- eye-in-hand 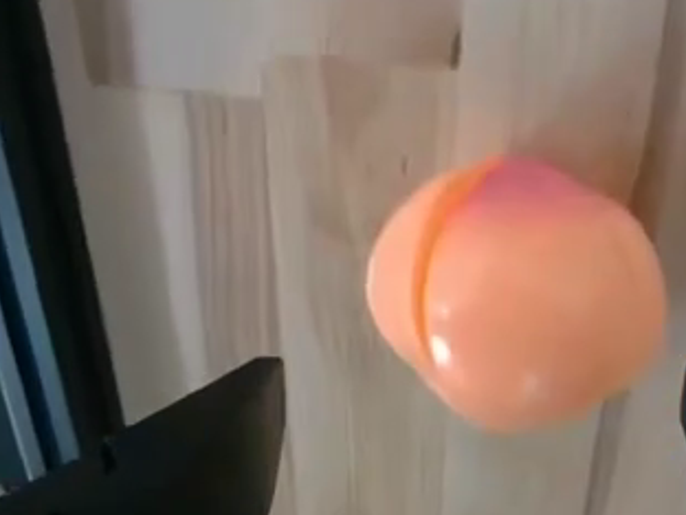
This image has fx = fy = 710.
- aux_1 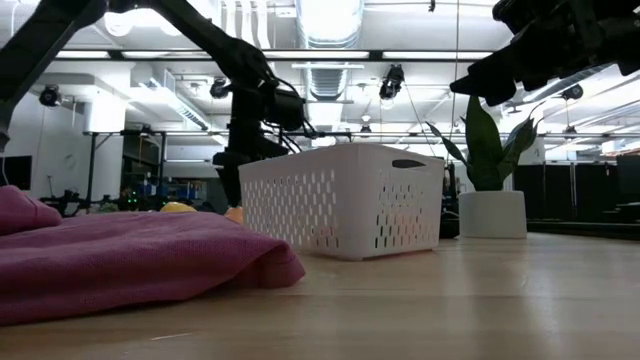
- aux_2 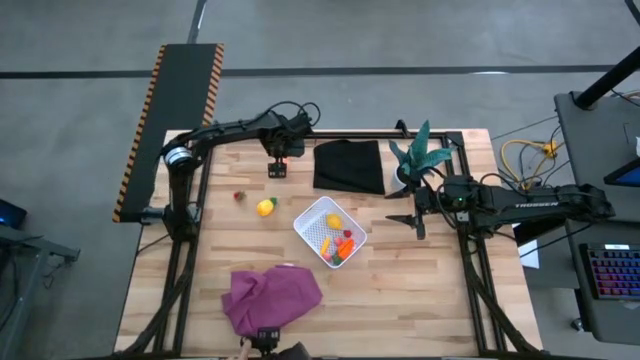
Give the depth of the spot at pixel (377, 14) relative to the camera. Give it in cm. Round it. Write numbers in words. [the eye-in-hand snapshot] Sixteen centimetres.
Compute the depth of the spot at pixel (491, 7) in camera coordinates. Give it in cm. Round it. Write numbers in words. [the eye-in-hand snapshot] Fifteen centimetres.
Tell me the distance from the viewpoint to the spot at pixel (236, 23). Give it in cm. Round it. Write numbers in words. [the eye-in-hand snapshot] Seventeen centimetres.
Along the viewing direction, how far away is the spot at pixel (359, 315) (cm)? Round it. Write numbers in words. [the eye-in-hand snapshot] Nineteen centimetres.
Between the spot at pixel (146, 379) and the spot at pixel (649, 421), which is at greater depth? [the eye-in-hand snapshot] The spot at pixel (146, 379).
